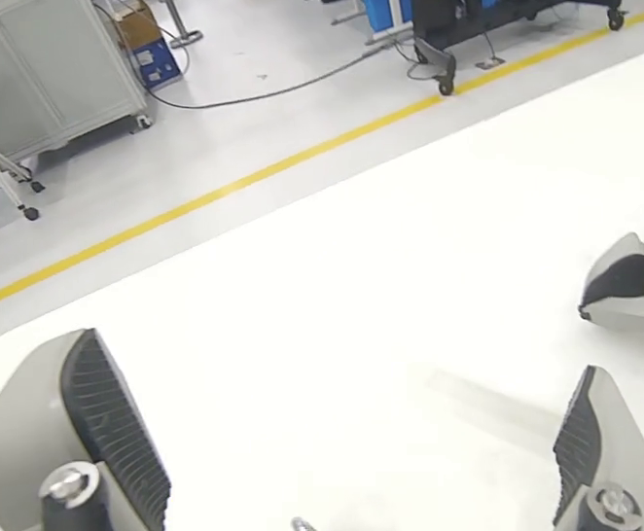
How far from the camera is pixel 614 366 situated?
0.288m

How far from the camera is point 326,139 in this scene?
7.271 ft

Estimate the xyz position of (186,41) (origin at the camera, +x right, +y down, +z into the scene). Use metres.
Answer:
(-1.078, -1.773, 4.090)

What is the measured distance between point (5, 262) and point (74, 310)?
208.5cm

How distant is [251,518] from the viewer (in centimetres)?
28.3

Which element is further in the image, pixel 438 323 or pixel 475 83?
pixel 475 83

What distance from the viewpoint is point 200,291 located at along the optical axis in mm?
471

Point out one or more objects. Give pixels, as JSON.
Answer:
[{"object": "black cable", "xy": [258, 97]}]

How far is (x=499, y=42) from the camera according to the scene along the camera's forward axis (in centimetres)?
245.4

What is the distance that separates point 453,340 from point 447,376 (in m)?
0.032

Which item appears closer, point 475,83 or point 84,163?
point 475,83

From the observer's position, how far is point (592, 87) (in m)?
0.555

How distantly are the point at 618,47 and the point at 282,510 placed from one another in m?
2.547

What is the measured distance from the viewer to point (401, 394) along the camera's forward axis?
32.0 cm

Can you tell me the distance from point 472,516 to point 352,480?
7.8 cm

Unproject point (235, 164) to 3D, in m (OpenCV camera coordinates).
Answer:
(-0.394, -0.456, 2.285)

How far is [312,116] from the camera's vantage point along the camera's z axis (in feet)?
7.959

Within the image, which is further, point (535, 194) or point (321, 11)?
point (321, 11)
